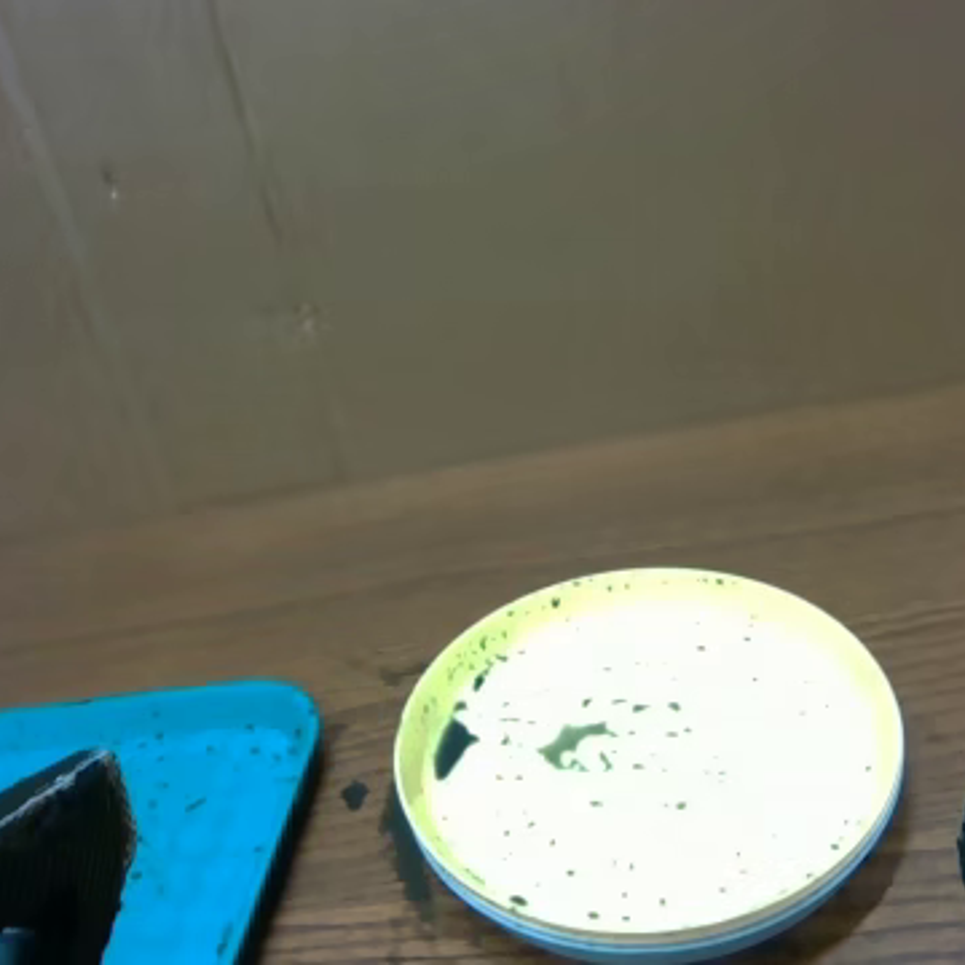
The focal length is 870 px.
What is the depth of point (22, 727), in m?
0.420
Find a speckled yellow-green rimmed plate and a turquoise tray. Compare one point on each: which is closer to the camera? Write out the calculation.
Speckled yellow-green rimmed plate: at (644, 759), depth ~ 32.7 cm
Turquoise tray: at (197, 778), depth ~ 37.7 cm
Comparison: 32.7 < 37.7
Closer: speckled yellow-green rimmed plate
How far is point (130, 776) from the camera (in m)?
0.385
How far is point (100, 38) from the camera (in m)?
0.520
